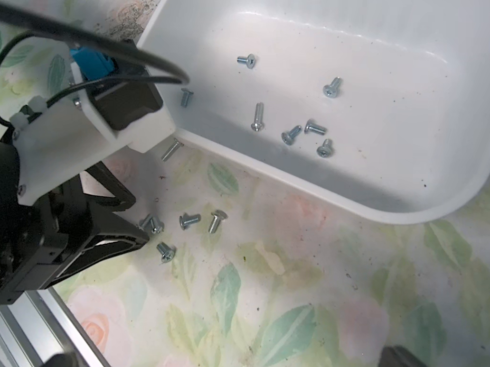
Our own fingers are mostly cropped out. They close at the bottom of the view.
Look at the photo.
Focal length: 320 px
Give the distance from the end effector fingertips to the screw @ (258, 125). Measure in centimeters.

20.6 cm.

